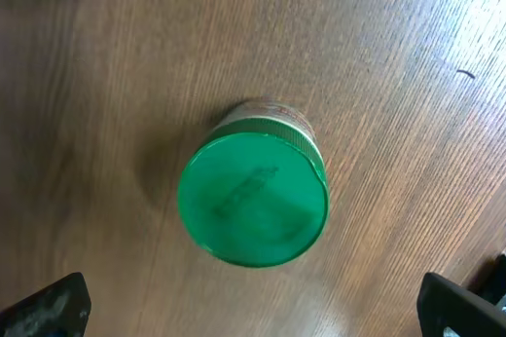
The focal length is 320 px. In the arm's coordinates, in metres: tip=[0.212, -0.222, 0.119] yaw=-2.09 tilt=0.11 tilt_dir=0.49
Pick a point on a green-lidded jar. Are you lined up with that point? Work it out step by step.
Green-lidded jar: pixel (254, 189)
Where the gripper would land: (266, 216)
Error right in the image ≈ -0.006 m
Error up in the image ≈ 0.013 m
Image right, in the arm's axes = (cos(yaw), sin(yaw)) = (cos(-2.09), sin(-2.09)) = (-0.496, -0.868)
Image up, in the arm's axes = (-sin(yaw), cos(yaw)) = (0.868, -0.496)
Move = error right · image right + error up · image up = -0.006 · (-0.496, -0.868) + 0.013 · (0.868, -0.496) = (0.014, -0.001) m
Goal = tip + move = (0.212, -0.222) + (0.014, -0.001) = (0.226, -0.223) m
Length of the move = √(0.014² + (-0.001)²) = 0.014 m
Lined up (within 0.02 m)? 0.014 < 0.02, so yes
